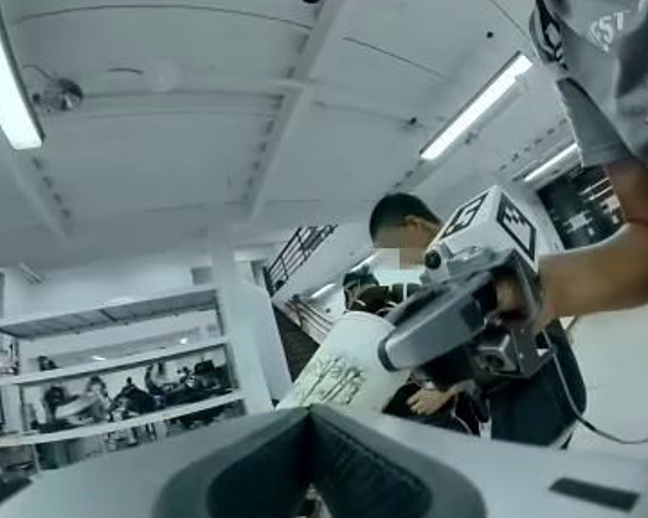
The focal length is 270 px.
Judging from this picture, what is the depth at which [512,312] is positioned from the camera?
0.680 feet

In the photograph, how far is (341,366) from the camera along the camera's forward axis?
0.185 meters

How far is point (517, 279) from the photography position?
203mm

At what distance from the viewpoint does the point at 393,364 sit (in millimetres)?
180

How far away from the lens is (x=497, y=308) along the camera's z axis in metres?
0.201

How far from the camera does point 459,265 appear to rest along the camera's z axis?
0.237m

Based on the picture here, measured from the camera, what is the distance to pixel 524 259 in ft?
0.693

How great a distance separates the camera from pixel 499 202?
0.237 meters

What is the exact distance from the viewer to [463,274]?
0.229 m
